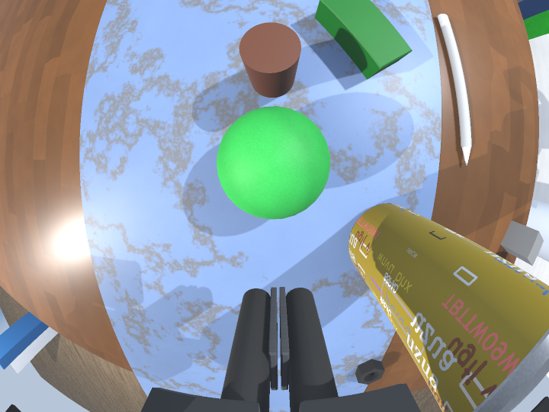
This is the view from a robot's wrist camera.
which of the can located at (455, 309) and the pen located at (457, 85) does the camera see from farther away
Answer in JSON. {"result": "pen"}
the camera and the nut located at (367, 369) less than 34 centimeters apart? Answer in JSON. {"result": true}
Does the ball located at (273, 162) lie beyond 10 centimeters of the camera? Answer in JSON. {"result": false}
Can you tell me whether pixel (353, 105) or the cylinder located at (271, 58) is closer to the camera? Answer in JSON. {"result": "cylinder located at (271, 58)"}
